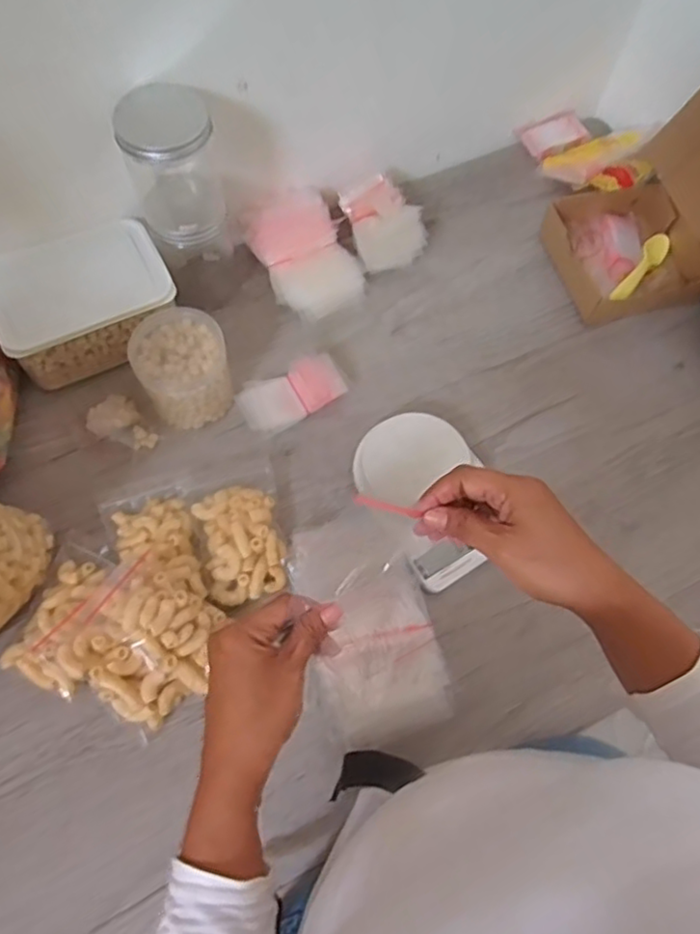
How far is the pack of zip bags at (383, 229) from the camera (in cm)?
82.3
